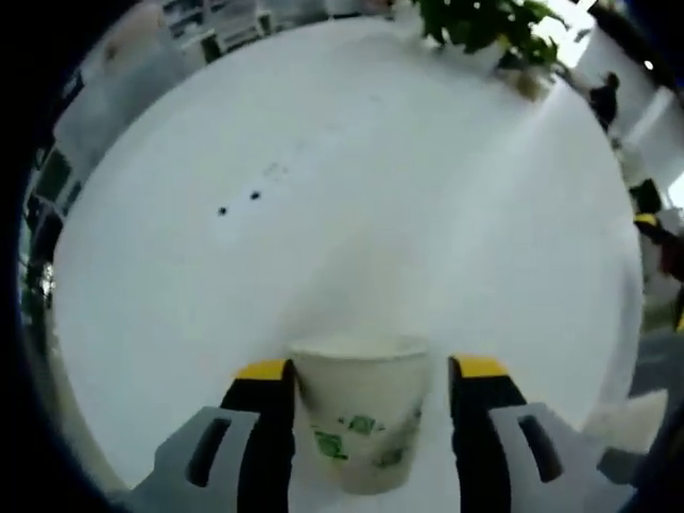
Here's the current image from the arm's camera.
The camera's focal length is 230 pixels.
What's the difference between how far the surface at 480,96 is and how far the white paper cup at pixel 366,425 is from the camera, in centimetres?
approximately 20.6 cm
Could you figure out which of the surface at 252,348 and the round white worktop at pixel 353,203 is farther away?
the round white worktop at pixel 353,203
please estimate depth for the surface at 253,208
Report lengths in centimetres.
approximately 17.6 cm
how far away is the white paper cup at pixel 366,425 from the round white worktop at pixel 353,203
Report lengths in centimetres.
approximately 15.8 cm
What's the length of the vector from the surface at 379,416 to the surface at 252,348, in centimetres?
approximately 10.5 cm
Guess how far the surface at 198,118 is from the lens. Report lengths in centimetres.
approximately 23.0 cm
